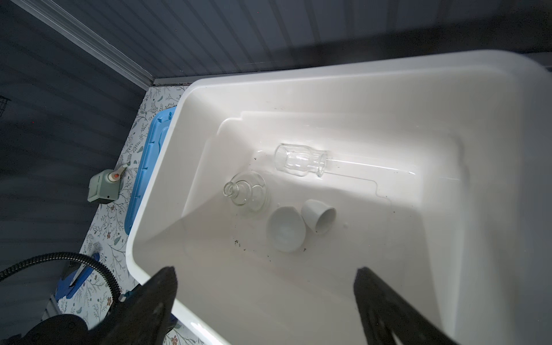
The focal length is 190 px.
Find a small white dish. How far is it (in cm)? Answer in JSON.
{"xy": [286, 230], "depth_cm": 30.3}
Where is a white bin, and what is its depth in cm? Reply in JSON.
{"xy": [418, 125], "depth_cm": 17.9}
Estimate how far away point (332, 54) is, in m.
0.365
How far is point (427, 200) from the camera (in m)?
0.241
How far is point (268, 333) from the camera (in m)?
0.173
